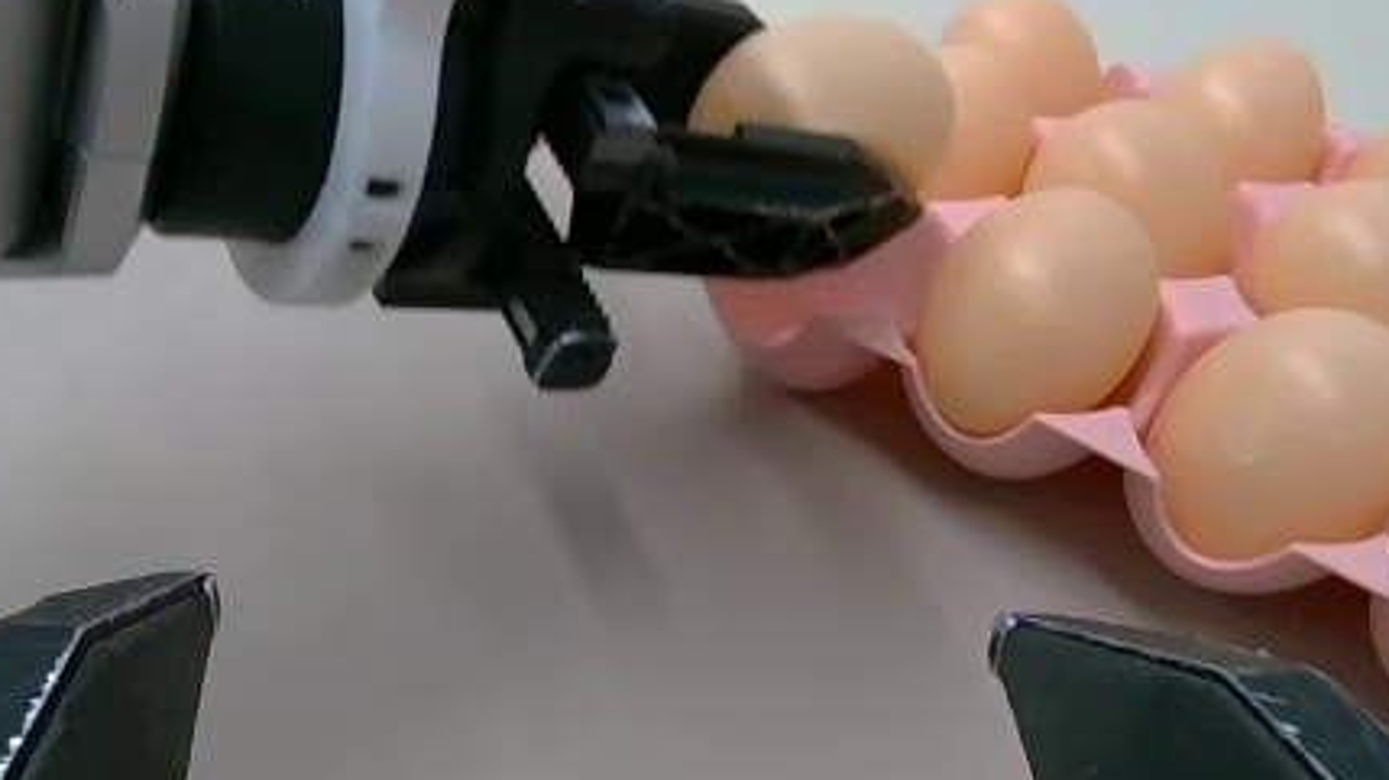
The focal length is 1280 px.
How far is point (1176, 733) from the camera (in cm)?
8.0
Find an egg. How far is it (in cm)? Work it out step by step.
Pixel: (1293, 438)
Edge pixels: (1270, 318), (1311, 541)
Span in the image = sqrt((1311 - 1270)^2 + (541 - 318)^2) = 227 px
Physical span ≈ 3.9 cm
Distance = focal length * physical span / span in the image = 1280 * 3.9 / 227 = 22.0 cm
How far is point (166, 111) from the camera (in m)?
0.169
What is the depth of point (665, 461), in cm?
26.4
